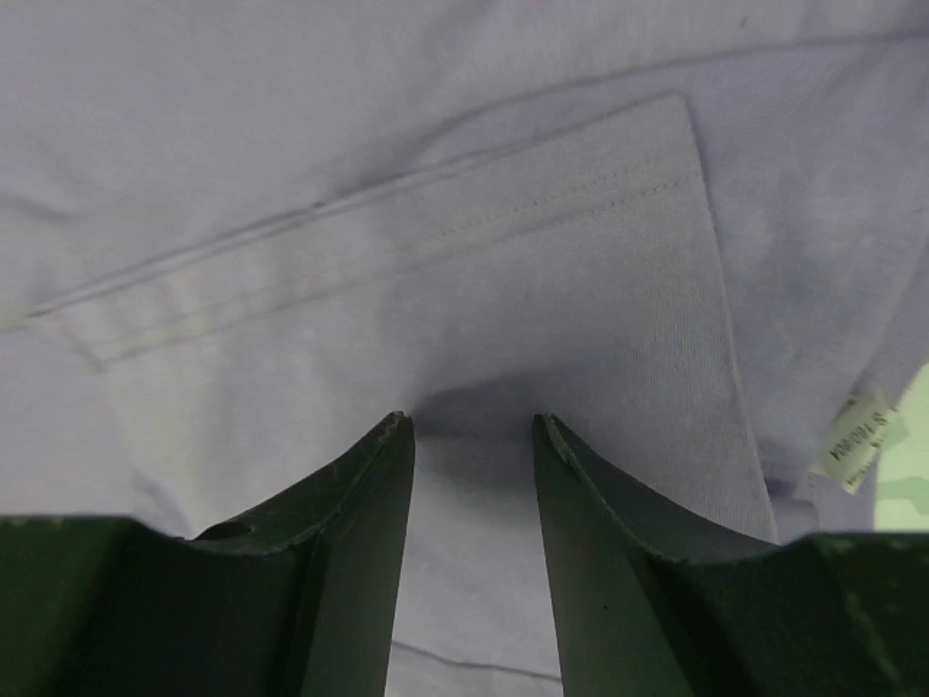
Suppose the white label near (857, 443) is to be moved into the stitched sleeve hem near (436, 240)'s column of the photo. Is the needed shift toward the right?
no
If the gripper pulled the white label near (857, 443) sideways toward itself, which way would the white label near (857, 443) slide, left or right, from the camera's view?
left
